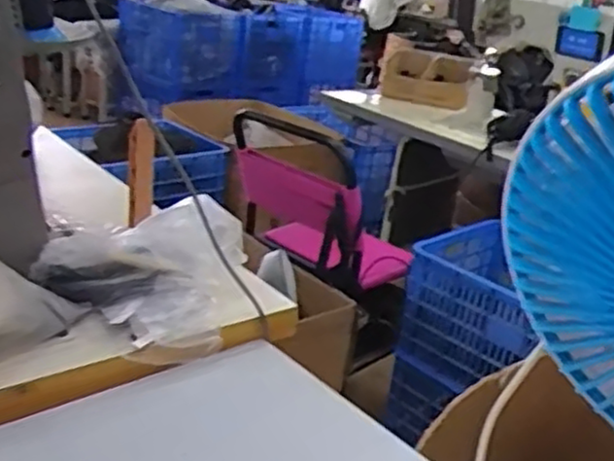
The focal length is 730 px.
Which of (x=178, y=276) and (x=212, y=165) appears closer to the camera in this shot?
(x=178, y=276)

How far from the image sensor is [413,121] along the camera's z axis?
251.2 centimetres

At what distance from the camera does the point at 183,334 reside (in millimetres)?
885

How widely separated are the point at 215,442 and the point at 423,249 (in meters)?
0.981

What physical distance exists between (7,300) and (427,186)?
1.833 metres

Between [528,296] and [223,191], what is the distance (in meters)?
1.757

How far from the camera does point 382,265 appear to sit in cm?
180.3

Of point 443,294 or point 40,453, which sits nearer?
point 40,453

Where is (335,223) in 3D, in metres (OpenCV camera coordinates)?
(0.066, -0.017, 1.676)

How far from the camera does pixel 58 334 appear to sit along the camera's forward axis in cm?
85.4

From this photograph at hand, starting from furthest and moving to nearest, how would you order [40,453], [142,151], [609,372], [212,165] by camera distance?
[212,165] → [142,151] → [40,453] → [609,372]

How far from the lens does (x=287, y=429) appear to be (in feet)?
2.843

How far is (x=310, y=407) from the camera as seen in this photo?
87.8cm

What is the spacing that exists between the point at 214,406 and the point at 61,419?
0.570 feet

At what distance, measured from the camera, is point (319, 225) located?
1.953m

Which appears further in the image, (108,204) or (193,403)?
(108,204)

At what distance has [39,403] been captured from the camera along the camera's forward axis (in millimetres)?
781

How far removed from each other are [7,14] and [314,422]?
60.8 cm

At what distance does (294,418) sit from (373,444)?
99 mm

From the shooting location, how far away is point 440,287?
1.749 metres

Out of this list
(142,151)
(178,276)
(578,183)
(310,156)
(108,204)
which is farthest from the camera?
(310,156)

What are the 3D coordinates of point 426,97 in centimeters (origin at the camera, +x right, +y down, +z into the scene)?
(41.3, -46.0, 252.2)

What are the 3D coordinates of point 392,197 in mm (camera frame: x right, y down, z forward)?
(290, -110, 2447)
